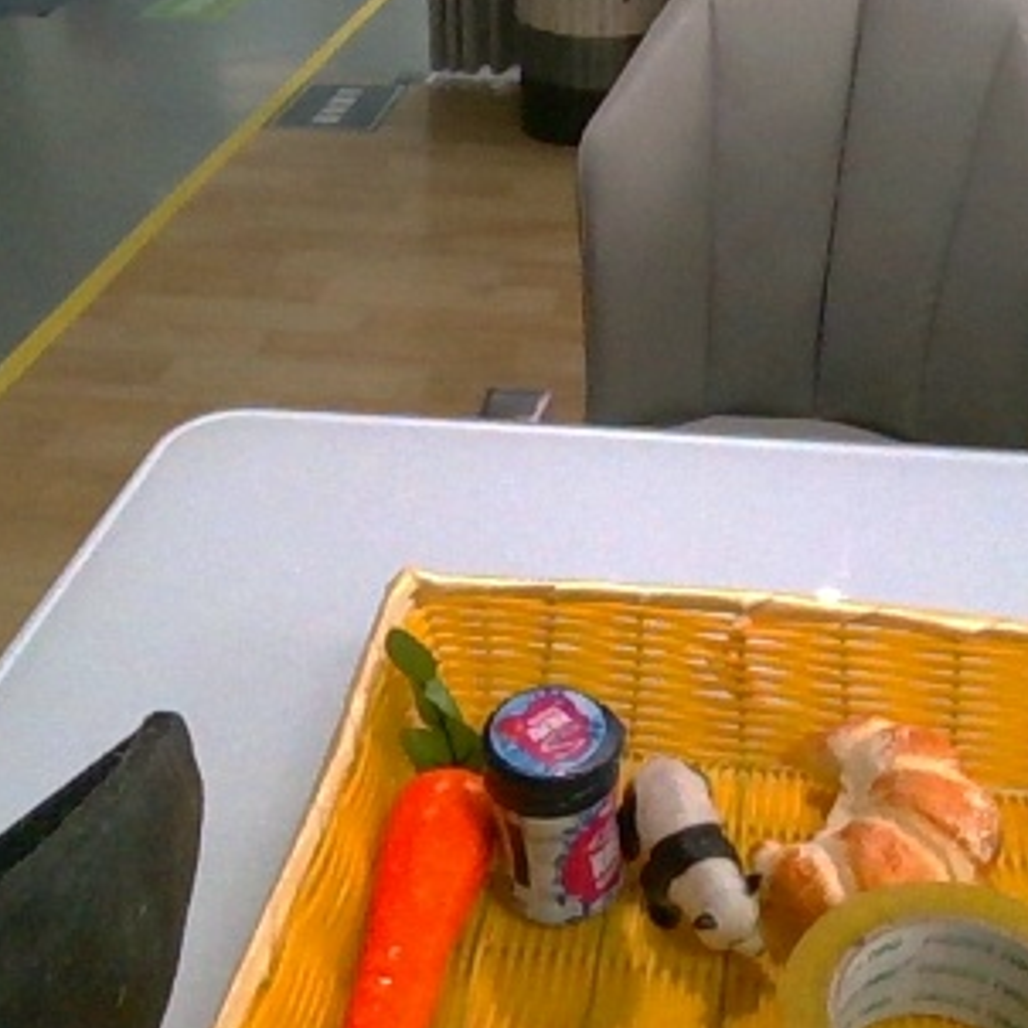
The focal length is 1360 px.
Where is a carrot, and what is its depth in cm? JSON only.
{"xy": [440, 839], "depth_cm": 48.0}
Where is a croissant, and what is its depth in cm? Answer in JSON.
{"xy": [907, 822], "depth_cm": 48.5}
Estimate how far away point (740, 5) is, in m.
1.028
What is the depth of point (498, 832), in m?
0.484
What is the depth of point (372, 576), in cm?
71.1
